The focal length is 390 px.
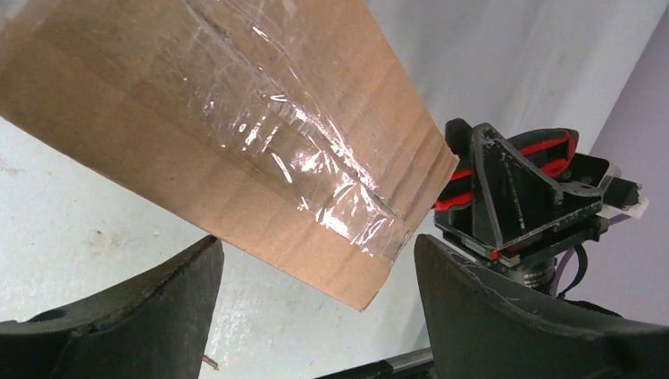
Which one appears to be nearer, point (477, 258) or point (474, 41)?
point (477, 258)

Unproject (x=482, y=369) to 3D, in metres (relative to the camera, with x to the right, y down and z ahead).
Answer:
(0.034, 0.041, 0.087)

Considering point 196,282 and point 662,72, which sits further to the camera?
point 662,72

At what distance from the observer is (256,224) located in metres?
0.137

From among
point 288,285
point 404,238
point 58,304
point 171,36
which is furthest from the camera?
point 288,285

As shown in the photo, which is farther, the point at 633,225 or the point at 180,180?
the point at 633,225

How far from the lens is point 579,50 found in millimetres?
505

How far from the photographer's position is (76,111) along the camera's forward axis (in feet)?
0.300

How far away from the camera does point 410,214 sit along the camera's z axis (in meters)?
0.193

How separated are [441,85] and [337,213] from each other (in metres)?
0.249

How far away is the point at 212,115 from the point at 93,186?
0.466 feet

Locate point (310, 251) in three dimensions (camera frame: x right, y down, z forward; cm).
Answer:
(-1.0, 2.6, 15.9)

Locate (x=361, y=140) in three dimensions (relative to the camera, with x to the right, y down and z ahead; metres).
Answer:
(0.011, -0.020, 0.156)

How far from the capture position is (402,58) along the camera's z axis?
1.051 feet

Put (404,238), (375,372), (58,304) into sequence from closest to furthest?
(404,238) → (58,304) → (375,372)

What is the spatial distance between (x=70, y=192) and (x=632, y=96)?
0.834 meters

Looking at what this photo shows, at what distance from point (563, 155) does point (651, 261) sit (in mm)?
507

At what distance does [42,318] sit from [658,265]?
2.667 ft

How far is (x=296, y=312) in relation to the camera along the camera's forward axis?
36.3cm

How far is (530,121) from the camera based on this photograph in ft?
1.629

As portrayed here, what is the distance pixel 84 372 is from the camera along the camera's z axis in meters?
0.061

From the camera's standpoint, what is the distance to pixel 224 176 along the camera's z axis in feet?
0.403

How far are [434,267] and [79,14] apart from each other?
0.385 ft
